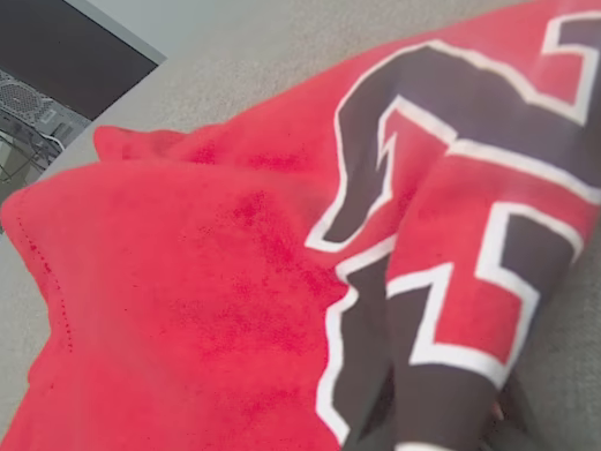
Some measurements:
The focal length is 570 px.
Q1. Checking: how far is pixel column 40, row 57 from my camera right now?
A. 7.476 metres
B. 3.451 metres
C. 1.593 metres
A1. C

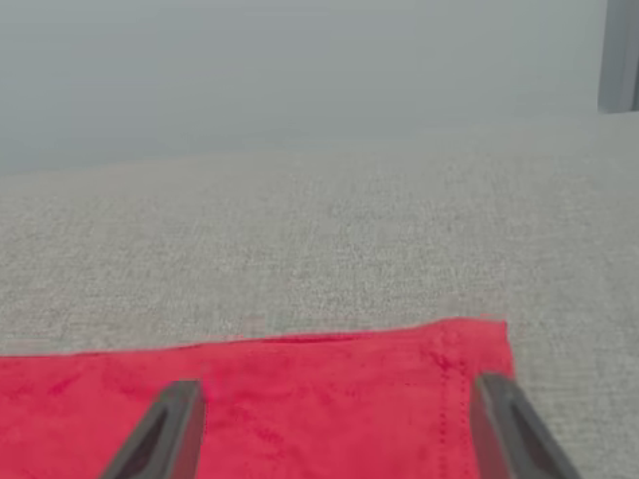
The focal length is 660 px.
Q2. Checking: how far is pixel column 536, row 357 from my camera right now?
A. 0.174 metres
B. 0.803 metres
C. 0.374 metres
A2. A

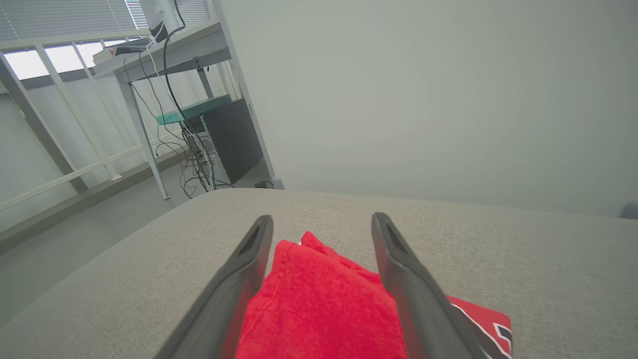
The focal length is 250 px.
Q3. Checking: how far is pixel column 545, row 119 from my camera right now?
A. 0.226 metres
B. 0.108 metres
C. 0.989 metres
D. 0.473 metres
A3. D

